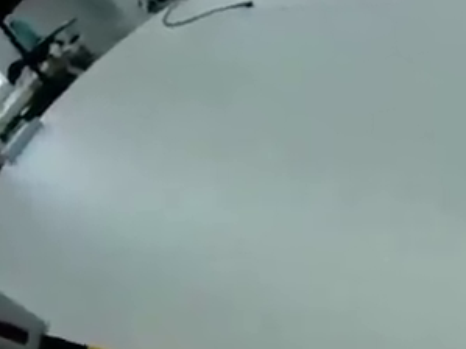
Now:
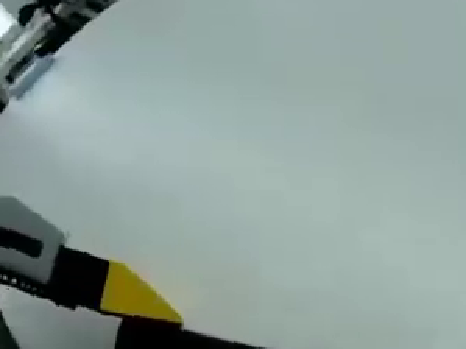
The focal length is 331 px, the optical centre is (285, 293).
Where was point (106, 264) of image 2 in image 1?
[84, 348]
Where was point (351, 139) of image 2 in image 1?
[314, 201]
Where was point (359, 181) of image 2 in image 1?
[323, 245]
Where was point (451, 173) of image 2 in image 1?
[415, 224]
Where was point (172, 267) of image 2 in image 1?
[153, 341]
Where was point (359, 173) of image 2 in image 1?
[322, 237]
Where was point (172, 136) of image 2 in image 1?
[148, 209]
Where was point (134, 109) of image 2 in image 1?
[114, 180]
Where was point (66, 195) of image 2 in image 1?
[56, 268]
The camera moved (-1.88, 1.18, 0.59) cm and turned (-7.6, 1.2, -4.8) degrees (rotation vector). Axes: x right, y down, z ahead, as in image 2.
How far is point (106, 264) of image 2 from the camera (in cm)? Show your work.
Same point in image 1: (84, 348)
Lens distortion: too large to triangulate
Depth by eye ≈ 12.0 cm
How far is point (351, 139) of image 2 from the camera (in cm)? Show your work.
Same point in image 1: (314, 201)
Lens distortion: too large to triangulate
Depth by eye ≈ 17.0 cm
